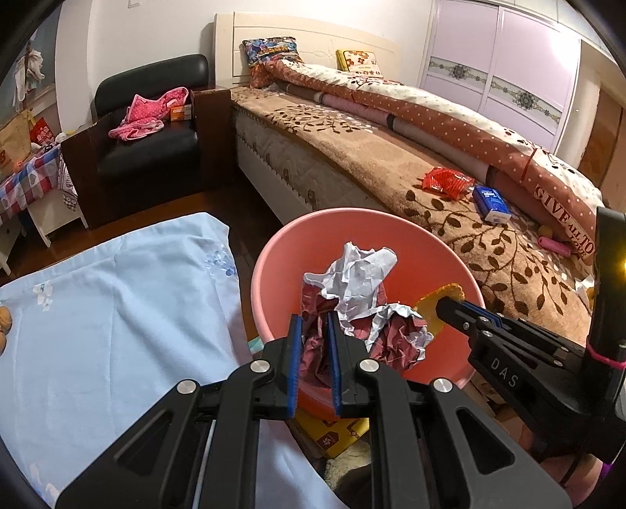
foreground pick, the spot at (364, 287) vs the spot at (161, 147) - the spot at (364, 287)
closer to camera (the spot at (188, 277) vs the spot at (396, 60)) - the spot at (188, 277)
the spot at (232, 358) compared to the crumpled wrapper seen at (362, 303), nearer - the crumpled wrapper seen at (362, 303)
